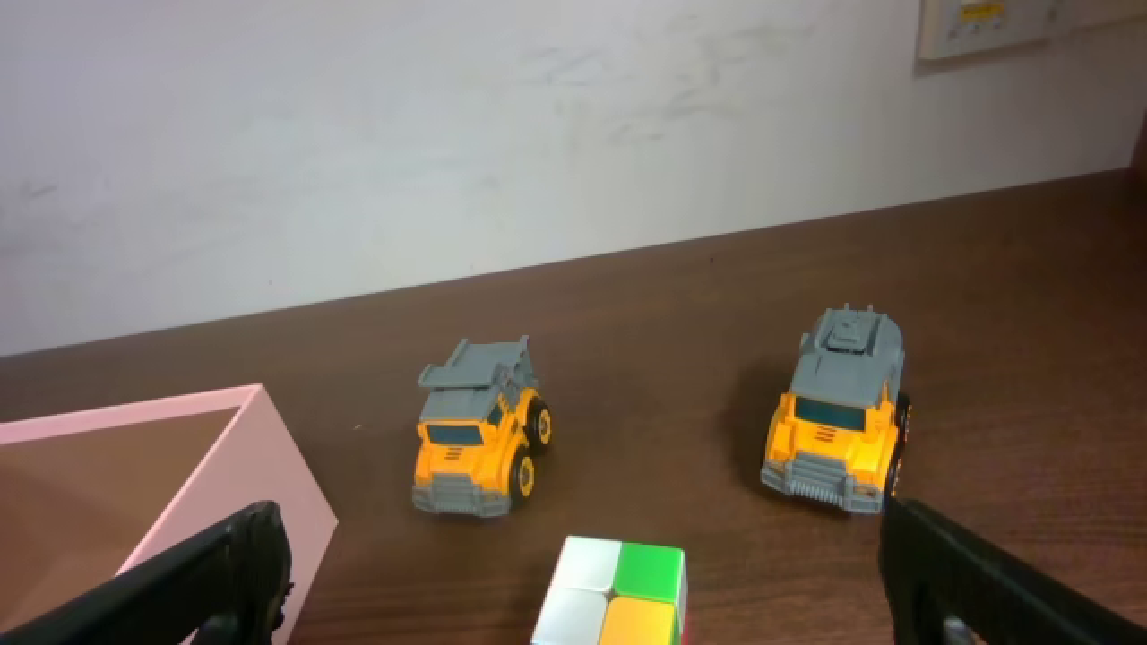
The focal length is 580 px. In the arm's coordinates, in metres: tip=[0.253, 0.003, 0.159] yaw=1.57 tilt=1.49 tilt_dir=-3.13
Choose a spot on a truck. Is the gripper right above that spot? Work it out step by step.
Truck: at (484, 420)
Spot straight below the gripper: below the picture
Offset right in the picture ≈ -0.065 m
Offset up in the picture ≈ 0.177 m
Picture right, in the arm's axes = (cos(yaw), sin(yaw)) = (cos(1.57), sin(1.57)) = (0.001, 1.000)
Picture up, in the arm's axes = (-sin(yaw), cos(yaw)) = (-1.000, 0.001)
Move = offset right * picture right + offset up * picture up = -0.065 * (0.001, 1.000) + 0.177 * (-1.000, 0.001) = (-0.177, -0.065) m
Goal = tip + move = (0.253, 0.003) + (-0.177, -0.065) = (0.076, -0.062) m
Distance to move = sqrt((-0.177)^2 + (-0.065)^2) = 0.189 m
Lined up (within 0.02 m)? 0.189 >= 0.02, so no
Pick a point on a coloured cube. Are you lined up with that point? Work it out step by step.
Coloured cube: at (615, 599)
Spot straight below the gripper: below the picture
Offset right in the picture ≈ -0.004 m
Offset up in the picture ≈ 0.074 m
Picture right, in the arm's axes = (cos(yaw), sin(yaw)) = (cos(1.57), sin(1.57)) = (0.001, 1.000)
Picture up, in the arm's axes = (-sin(yaw), cos(yaw)) = (-1.000, 0.001)
Move = offset right * picture right + offset up * picture up = -0.004 * (0.001, 1.000) + 0.074 * (-1.000, 0.001) = (-0.074, -0.004) m
Goal = tip + move = (0.253, 0.003) + (-0.074, -0.004) = (0.179, -0.001) m
Distance to move = sqrt((-0.074)^2 + (-0.004)^2) = 0.074 m
Lined up (within 0.02 m)? 0.074 >= 0.02, so no
